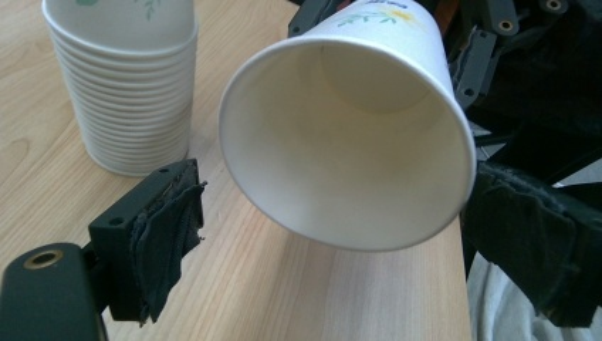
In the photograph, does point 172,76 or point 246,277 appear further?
point 246,277

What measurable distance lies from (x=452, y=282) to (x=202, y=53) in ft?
1.06

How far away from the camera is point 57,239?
18.1 centimetres

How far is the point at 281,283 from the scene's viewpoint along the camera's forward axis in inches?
8.15

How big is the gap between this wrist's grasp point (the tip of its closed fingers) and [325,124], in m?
0.04

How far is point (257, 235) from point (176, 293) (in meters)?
0.06

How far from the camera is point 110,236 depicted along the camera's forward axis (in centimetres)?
6.3

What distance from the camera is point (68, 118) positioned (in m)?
0.23

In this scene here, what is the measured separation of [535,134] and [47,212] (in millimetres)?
503

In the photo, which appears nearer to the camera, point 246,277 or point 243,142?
point 243,142

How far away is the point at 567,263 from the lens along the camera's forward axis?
0.220ft

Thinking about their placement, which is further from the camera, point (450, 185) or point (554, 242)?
point (450, 185)

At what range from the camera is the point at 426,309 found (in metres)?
0.23

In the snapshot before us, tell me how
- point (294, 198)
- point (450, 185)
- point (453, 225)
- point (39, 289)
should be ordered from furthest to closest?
point (453, 225)
point (294, 198)
point (450, 185)
point (39, 289)

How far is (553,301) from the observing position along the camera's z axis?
69 mm

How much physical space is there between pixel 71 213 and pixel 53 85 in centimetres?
12.1

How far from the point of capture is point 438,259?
261 millimetres

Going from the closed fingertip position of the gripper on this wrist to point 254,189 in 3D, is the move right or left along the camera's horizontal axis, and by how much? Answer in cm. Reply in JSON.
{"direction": "left", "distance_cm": 2.6}

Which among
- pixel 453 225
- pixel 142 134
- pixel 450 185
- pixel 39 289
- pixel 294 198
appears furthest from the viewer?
pixel 453 225

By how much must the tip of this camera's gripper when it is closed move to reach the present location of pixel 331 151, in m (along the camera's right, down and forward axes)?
(0.004, -0.010, 0.025)

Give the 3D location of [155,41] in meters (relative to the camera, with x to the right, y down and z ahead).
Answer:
(-0.072, -0.063, 0.151)

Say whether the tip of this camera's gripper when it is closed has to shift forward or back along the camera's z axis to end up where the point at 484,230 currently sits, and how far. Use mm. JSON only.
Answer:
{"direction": "back", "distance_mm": 23}

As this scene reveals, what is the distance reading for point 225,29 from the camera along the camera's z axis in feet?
1.21

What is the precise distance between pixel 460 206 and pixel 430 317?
18.0cm

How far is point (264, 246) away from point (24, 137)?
0.18 meters

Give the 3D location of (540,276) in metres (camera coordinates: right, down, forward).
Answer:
(0.057, 0.025, 0.073)

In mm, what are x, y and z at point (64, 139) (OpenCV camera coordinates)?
(-170, -22, 220)
